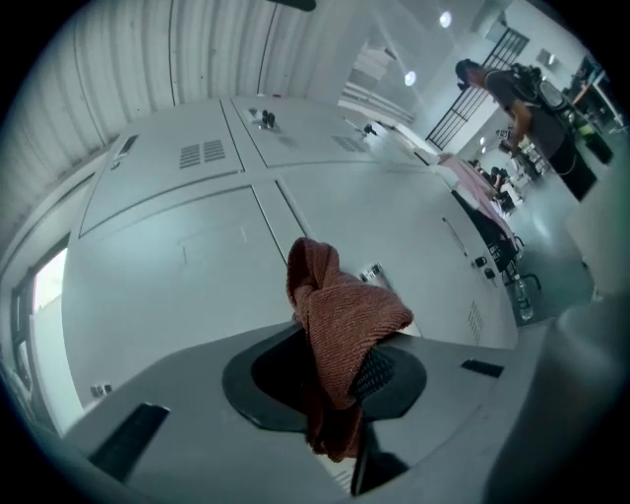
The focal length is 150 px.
The rust-red knitted cloth at (339, 324) appears at a camera distance of 0.07 m.
Along the camera's viewing axis, the spot at (305, 164) is 0.21 m out.
As for the spot at (238, 166) and the spot at (435, 145), the farther away is the spot at (435, 145).
When the spot at (249, 234) and the spot at (372, 338) are compared by distance to the camera, the closer is the spot at (372, 338).
Relative to the camera, the spot at (232, 310) sits at a depth of 0.10 m.
Measured from the camera, the spot at (327, 274) is 0.10 m away.
